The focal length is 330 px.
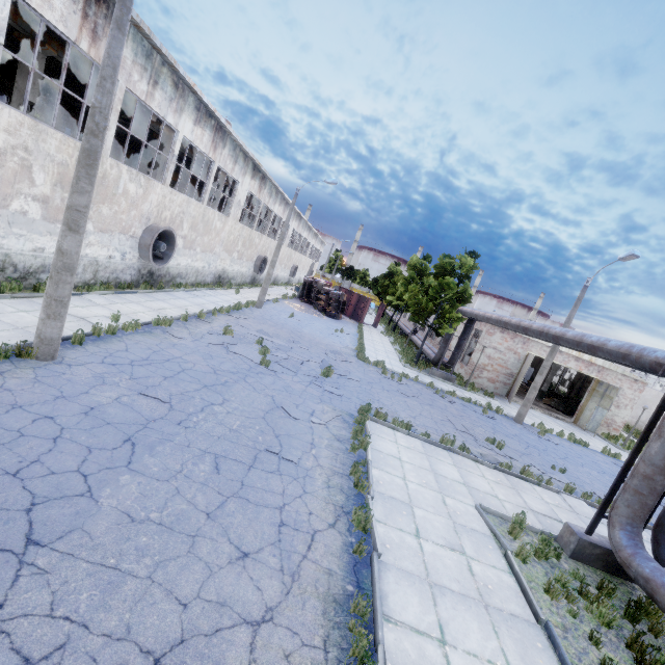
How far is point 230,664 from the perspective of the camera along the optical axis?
11.8ft

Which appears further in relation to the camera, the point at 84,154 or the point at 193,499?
the point at 84,154

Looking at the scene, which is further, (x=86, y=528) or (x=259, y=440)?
(x=259, y=440)

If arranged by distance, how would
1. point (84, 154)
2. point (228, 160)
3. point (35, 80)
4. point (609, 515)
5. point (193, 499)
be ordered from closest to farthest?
point (193, 499), point (84, 154), point (609, 515), point (35, 80), point (228, 160)

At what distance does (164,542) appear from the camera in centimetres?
464

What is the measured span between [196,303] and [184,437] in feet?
43.4

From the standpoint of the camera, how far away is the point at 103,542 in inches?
171

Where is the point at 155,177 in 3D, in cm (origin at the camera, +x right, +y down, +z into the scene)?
(-1061, -931, 1992)

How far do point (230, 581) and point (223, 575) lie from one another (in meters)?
0.12

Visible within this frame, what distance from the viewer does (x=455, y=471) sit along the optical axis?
33.7ft

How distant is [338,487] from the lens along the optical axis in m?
7.30

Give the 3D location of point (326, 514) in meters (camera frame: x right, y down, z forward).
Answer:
(-0.11, 3.49, 6.36)

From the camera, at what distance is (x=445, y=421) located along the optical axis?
14.8 meters

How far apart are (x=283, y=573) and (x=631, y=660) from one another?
623 cm

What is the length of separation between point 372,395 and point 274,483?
836cm

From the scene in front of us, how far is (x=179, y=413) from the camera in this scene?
25.7 feet

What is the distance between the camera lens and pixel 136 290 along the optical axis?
1631 cm

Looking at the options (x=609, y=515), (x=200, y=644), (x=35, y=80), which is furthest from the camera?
(x=35, y=80)

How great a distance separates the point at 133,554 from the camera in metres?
4.34

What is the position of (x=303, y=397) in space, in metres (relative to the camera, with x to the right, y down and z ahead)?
(-0.99, 2.24, 11.48)

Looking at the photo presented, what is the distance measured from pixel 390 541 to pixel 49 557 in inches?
204

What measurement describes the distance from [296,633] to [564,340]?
37.4 ft

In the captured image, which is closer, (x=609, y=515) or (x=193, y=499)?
(x=193, y=499)
